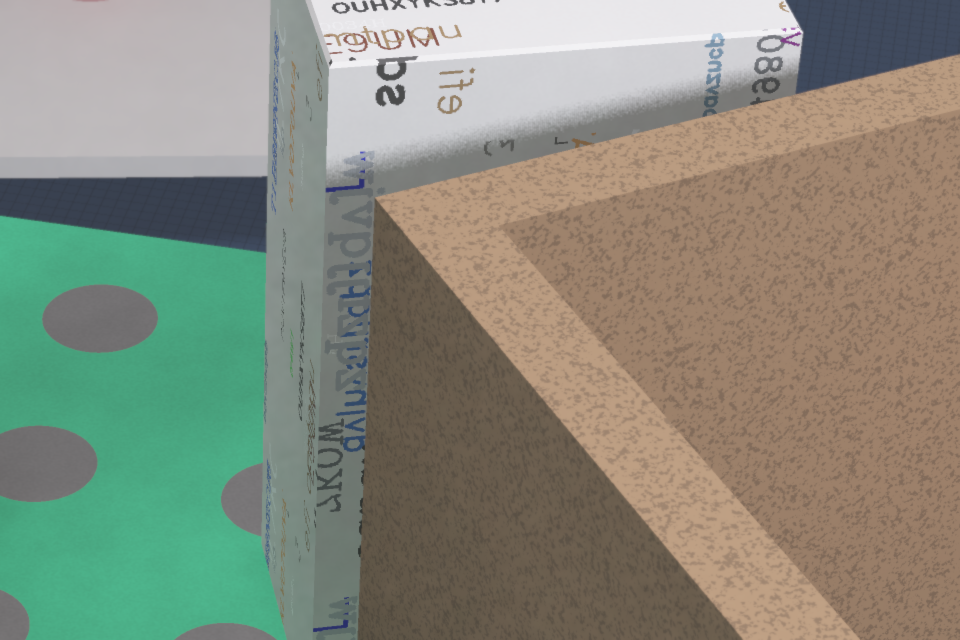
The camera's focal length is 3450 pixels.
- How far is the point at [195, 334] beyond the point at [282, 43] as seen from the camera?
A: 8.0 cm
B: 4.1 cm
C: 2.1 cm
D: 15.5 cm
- D
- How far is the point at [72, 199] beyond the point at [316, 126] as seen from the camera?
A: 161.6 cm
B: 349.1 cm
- A
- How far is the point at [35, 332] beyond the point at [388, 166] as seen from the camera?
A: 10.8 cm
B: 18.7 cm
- B
